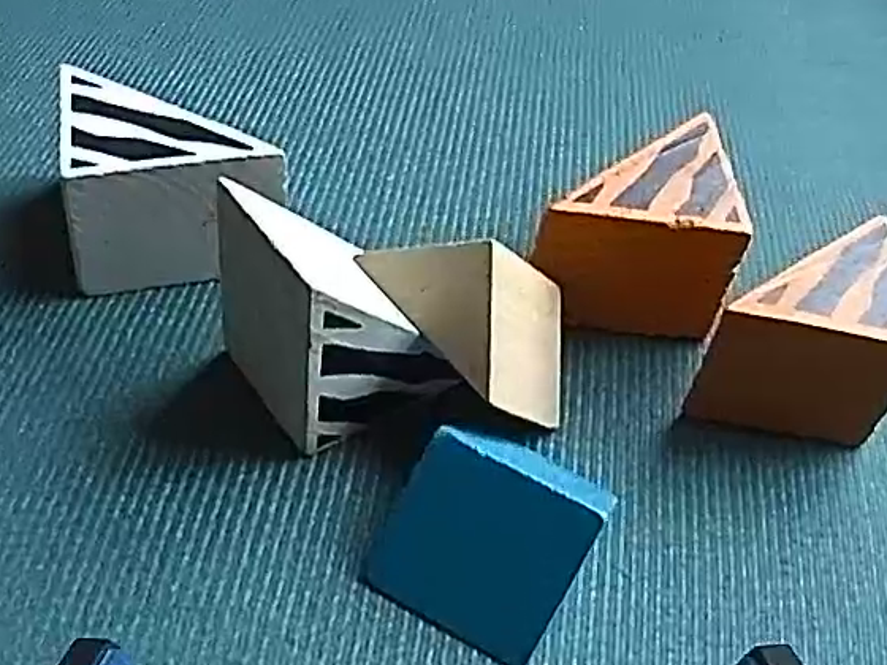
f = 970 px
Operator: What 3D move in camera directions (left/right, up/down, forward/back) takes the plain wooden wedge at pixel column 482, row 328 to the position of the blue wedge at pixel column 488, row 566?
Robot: 0 millimeters to the right, then 36 millimeters down, then 9 millimeters back
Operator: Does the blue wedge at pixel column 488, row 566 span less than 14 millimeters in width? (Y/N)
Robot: N
